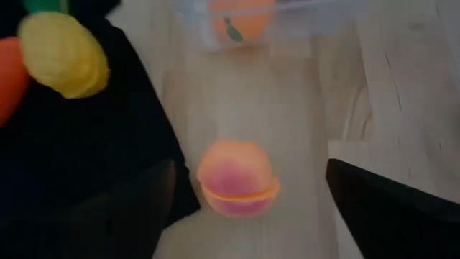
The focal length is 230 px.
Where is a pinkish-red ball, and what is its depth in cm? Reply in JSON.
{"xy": [238, 178], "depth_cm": 15.1}
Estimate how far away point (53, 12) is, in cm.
16.3
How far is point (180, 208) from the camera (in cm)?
17.6
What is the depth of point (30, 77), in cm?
17.6
